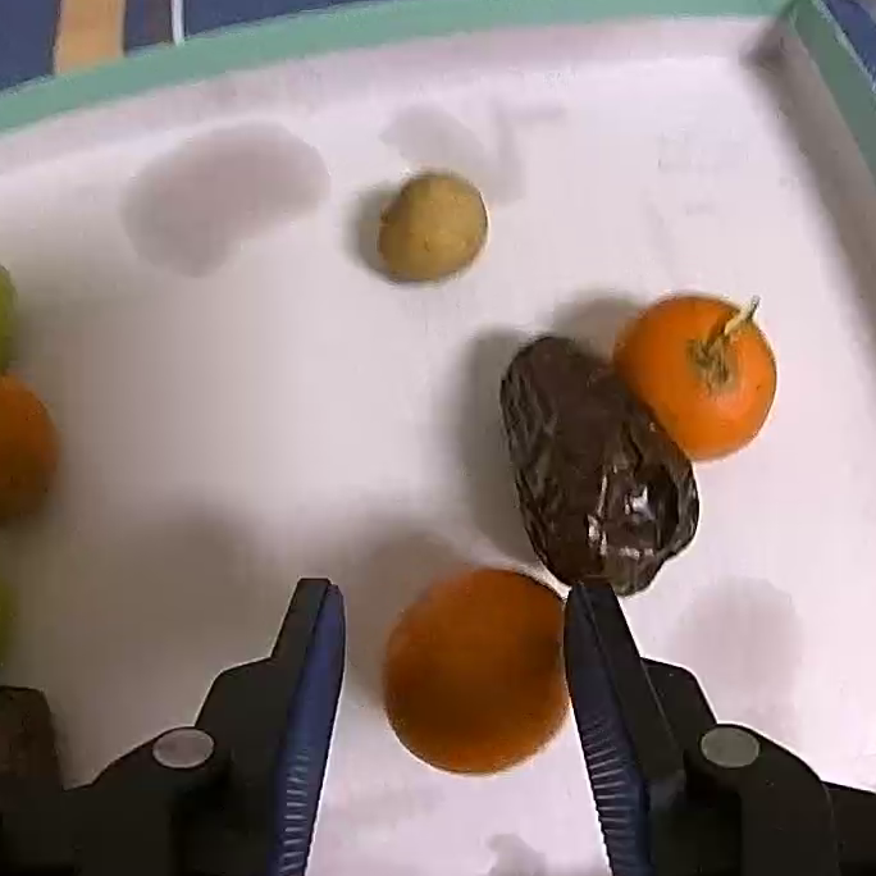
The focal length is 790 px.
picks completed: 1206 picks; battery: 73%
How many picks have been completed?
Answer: 1206 picks
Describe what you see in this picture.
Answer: A black gripper reaches over a white surface with a green rim that holds several round orange items, a dark wrinkled item, a small tan round item and some green items at the left edge.
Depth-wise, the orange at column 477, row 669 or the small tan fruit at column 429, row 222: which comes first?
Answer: The orange
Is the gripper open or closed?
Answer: The gripper is open, with its two jaws spread apart.
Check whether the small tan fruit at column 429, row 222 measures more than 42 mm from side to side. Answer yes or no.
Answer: No
